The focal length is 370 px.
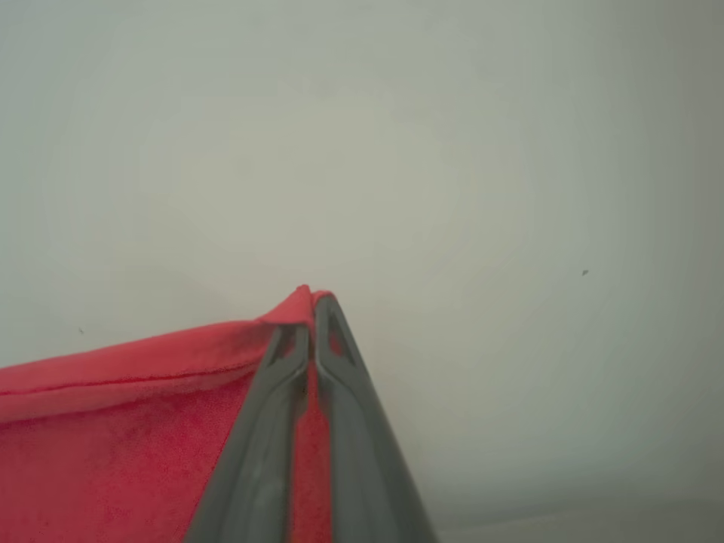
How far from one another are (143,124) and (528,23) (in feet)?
1.144

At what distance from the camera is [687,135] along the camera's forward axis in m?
0.323

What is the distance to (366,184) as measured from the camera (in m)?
0.347

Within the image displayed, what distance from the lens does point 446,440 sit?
0.382m

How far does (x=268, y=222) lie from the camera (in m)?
0.360

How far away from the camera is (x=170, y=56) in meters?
0.332

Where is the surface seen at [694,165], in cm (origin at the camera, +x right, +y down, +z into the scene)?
(27.4, -8.7, 32.6)

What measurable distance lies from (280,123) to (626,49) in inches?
11.46

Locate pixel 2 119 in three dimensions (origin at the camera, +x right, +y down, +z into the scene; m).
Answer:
(-0.367, -0.158, 0.343)

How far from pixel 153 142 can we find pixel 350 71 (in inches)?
7.77

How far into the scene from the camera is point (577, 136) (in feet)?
1.090

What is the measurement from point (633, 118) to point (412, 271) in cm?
21.7

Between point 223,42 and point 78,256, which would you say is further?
point 78,256

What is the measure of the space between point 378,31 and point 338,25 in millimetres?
34

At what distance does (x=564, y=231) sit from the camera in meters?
0.343

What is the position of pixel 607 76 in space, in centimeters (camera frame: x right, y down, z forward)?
(19.9, -15.8, 32.4)

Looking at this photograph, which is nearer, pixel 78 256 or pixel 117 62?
pixel 117 62

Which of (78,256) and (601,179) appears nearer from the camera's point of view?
(601,179)

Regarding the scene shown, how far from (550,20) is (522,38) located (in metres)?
0.024

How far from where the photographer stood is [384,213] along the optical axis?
350mm

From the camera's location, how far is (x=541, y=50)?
1.060ft
